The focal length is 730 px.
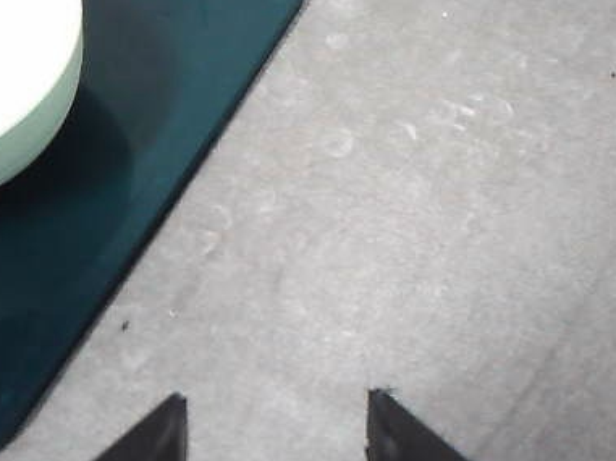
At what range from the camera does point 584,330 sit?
276mm

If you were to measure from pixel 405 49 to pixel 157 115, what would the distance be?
0.381 feet

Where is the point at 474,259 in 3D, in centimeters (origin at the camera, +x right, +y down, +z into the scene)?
(6.5, 1.1, 28.8)

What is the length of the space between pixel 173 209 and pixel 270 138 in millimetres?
52

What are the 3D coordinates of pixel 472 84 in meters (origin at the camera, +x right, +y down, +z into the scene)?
(0.073, -0.064, 0.328)

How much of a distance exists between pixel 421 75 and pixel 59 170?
162 millimetres

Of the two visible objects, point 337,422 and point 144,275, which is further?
point 144,275

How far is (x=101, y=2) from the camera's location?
33.8 cm

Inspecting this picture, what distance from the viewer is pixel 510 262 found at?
0.29 meters

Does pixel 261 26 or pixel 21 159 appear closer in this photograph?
pixel 21 159

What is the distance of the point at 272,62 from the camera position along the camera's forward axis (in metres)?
0.33

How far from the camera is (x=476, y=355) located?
0.27 meters

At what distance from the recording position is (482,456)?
0.25m

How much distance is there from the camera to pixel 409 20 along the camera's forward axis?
344 millimetres

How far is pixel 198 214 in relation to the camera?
292mm

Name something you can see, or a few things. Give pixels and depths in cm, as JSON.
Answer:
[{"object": "tray", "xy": [157, 144], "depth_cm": 30.1}]

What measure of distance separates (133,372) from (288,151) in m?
0.11

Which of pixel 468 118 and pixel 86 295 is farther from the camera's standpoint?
pixel 468 118
